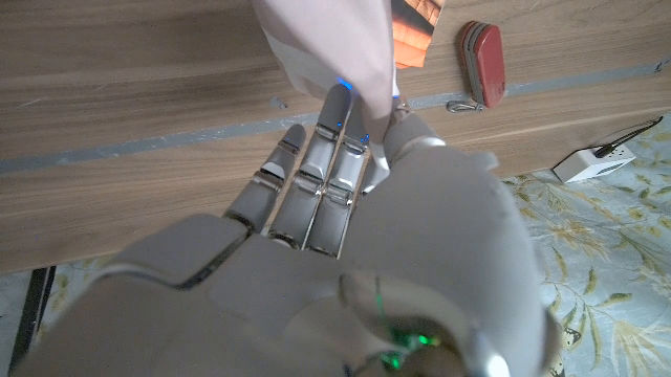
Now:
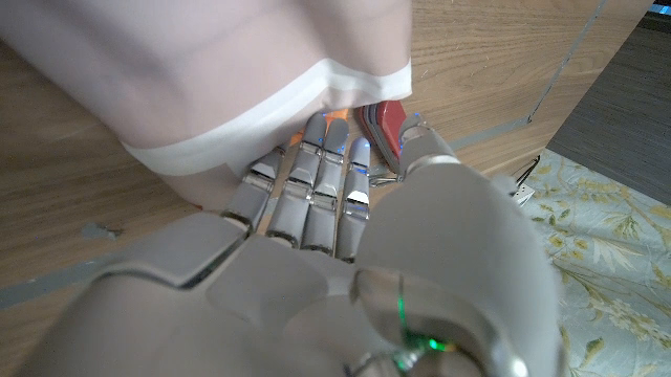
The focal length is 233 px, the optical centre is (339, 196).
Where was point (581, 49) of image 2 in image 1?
out of view
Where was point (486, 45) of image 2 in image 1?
out of view
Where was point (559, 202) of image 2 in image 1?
[664, 176]
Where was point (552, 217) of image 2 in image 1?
[645, 190]
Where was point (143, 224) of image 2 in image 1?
[298, 103]
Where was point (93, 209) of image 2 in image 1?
[280, 87]
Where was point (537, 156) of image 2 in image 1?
[658, 117]
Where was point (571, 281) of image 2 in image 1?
[629, 248]
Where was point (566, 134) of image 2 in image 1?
out of view
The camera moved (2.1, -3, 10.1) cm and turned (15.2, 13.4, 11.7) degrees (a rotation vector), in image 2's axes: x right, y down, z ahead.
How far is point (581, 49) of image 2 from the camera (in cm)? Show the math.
Same point in image 1: out of view, so can't triangulate
Depth ≈ 38.3 cm
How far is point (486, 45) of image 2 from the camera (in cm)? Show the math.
Same point in image 1: out of view, so can't triangulate
Depth ≈ 25.9 cm
